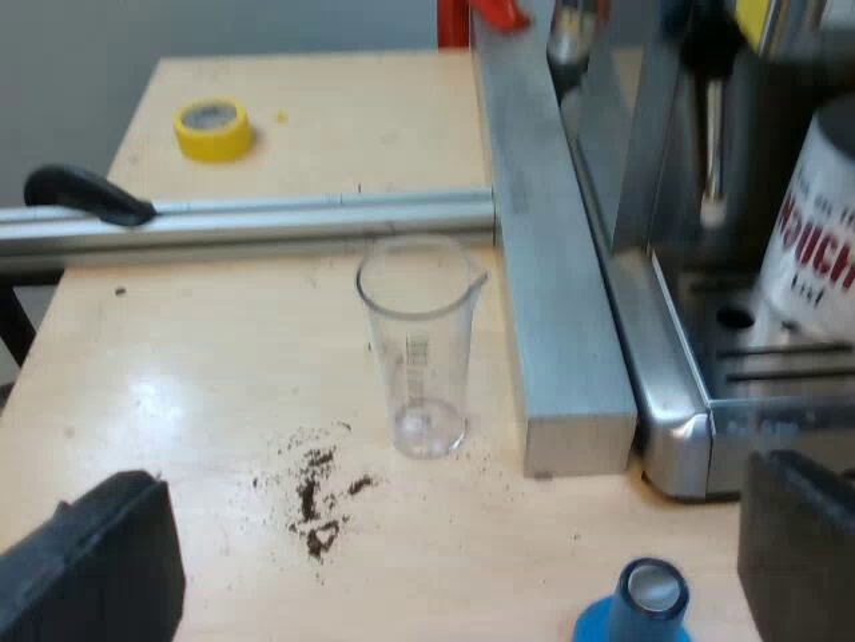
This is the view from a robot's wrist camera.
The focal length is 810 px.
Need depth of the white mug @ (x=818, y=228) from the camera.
roughly 36.2 centimetres
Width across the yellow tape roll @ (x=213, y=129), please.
roughly 5.6 centimetres
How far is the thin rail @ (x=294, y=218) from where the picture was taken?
roughly 53.1 centimetres
